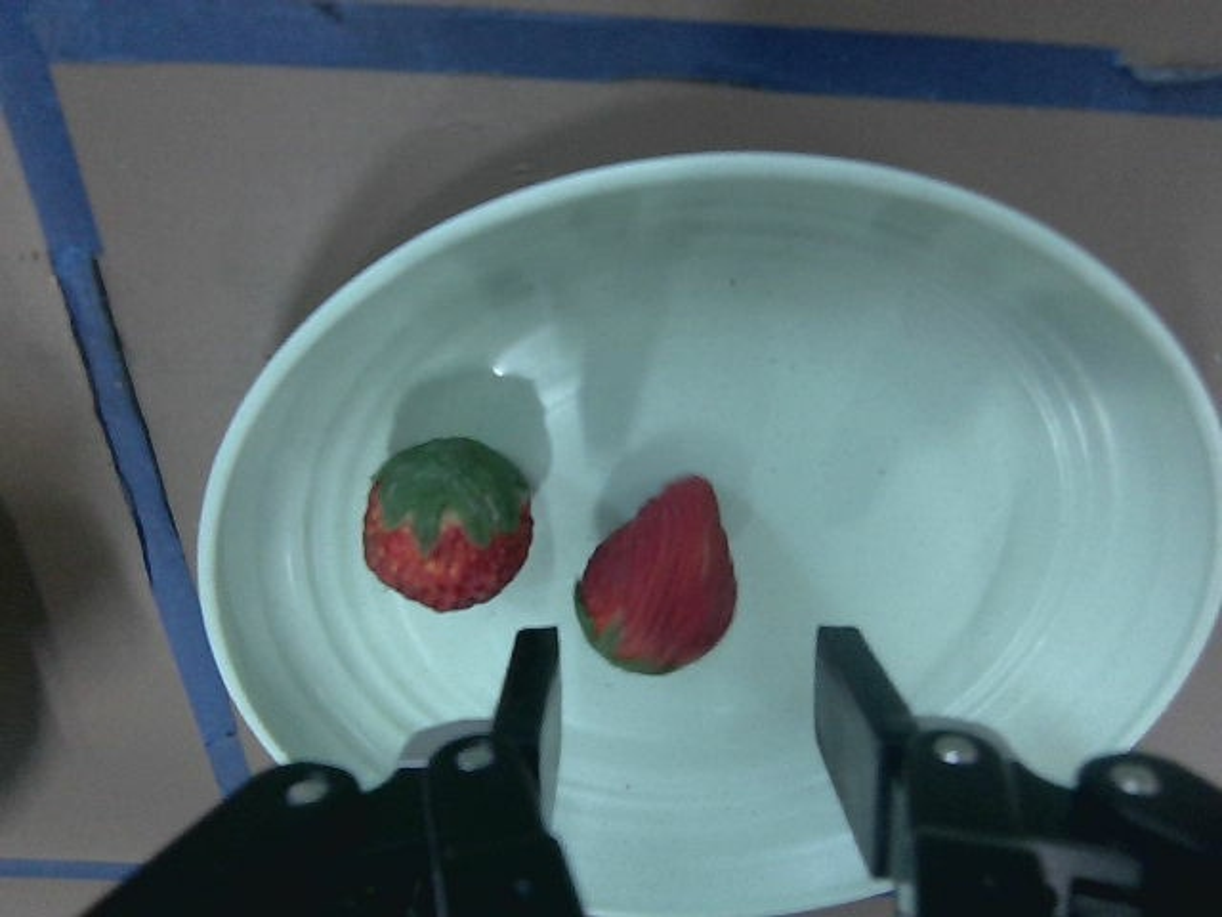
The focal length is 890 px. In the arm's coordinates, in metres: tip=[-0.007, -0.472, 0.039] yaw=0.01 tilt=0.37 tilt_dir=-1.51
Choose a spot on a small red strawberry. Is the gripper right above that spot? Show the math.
Small red strawberry: at (447, 514)
Going straight down, the gripper lands at: (685, 619)
Offset right in the picture: about -0.042 m
Offset up in the picture: about 0.028 m
Picture right, in the arm's axes = (cos(yaw), sin(yaw)) = (cos(0.01), sin(0.01)) = (1.000, 0.010)
Picture up, in the arm's axes = (-sin(yaw), cos(yaw)) = (-0.010, 1.000)
Move = offset right * picture right + offset up * picture up = -0.042 * (1.000, 0.010) + 0.028 * (-0.010, 1.000) = (-0.042, 0.028) m
Goal = tip + move = (-0.007, -0.472) + (-0.042, 0.028) = (-0.049, -0.444) m
Length of the move = sqrt((-0.042)^2 + 0.028^2) = 0.050 m
Lined up (within 0.02 m)? 0.050 >= 0.02, so no
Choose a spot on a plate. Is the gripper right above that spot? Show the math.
Plate: at (951, 438)
Going straight down, the gripper lands at: (685, 619)
Offset right in the picture: about 0.052 m
Offset up in the picture: about 0.027 m
Picture right, in the arm's axes = (cos(yaw), sin(yaw)) = (cos(0.01), sin(0.01)) = (1.000, 0.010)
Picture up, in the arm's axes = (-sin(yaw), cos(yaw)) = (-0.010, 1.000)
Move = offset right * picture right + offset up * picture up = 0.052 * (1.000, 0.010) + 0.027 * (-0.010, 1.000) = (0.052, 0.028) m
Goal = tip + move = (-0.007, -0.472) + (0.052, 0.028) = (0.045, -0.444) m
Length of the move = sqrt(0.052^2 + 0.028^2) = 0.059 m
Lined up (within 0.02 m)? 0.059 >= 0.02, so no
